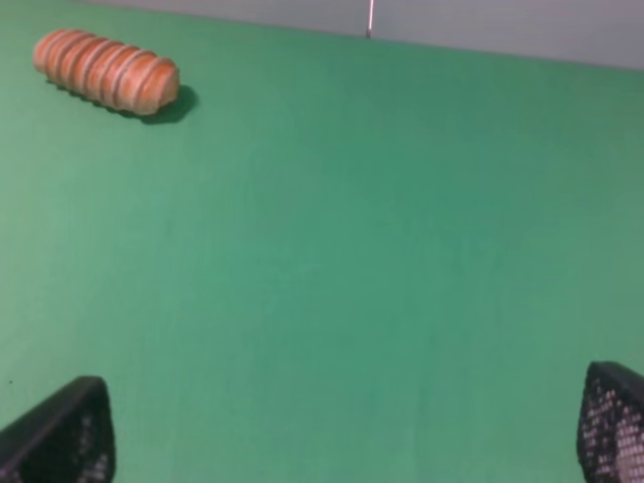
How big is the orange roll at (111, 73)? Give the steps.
Physical size ≈ 14.0 cm
Edges: (33, 50), (177, 93)
Size in the image = √((177 − 33)² + (93 − 50)²) = 150 px
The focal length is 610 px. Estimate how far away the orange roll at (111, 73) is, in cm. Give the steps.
Depth = focal length × physical size / size in the image = 610 × 14.0 / 150 = 56.9 cm
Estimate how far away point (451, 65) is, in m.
0.62
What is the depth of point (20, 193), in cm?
50.1
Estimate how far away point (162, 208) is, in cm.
49.4
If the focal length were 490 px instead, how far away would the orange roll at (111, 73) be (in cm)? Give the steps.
Depth = focal length × physical size / size in the image = 490 × 14.0 / 150 = 45.7 cm
